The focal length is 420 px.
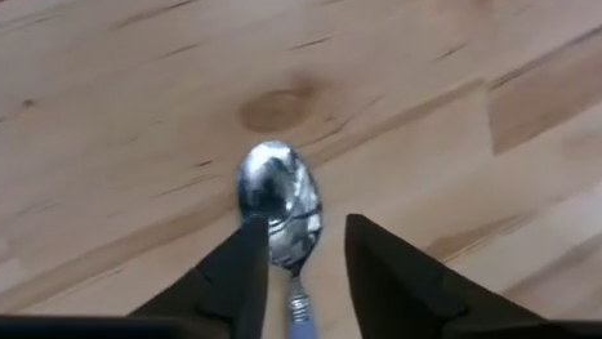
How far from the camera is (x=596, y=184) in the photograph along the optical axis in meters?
0.256

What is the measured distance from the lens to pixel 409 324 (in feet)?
0.230

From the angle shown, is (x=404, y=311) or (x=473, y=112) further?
(x=473, y=112)

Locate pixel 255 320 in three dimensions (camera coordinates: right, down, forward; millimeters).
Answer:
(-8, 28, 77)

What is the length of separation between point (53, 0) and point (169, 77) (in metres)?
0.041

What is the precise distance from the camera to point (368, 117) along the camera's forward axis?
178mm

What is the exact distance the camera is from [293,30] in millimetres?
153

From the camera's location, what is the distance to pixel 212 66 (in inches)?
5.70

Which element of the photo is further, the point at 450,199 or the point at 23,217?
the point at 450,199

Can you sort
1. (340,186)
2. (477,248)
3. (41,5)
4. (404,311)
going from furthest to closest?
(477,248), (340,186), (41,5), (404,311)

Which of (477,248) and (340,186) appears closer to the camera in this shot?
(340,186)

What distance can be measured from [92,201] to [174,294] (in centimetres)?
9.5

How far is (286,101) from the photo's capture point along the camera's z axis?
16.1cm

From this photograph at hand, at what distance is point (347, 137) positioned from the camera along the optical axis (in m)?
0.176

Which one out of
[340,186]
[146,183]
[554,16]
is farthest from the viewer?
[554,16]

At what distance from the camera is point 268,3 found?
147 mm

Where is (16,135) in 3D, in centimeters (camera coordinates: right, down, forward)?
(-9.0, -1.1, 12.6)

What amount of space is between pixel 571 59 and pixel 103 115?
22.1 cm

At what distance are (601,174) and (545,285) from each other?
7.4cm

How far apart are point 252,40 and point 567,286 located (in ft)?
0.844

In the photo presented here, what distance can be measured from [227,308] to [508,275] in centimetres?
23.3

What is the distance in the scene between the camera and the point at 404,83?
0.591 feet

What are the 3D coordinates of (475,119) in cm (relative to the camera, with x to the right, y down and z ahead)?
(8.2, -2.4, 20.3)
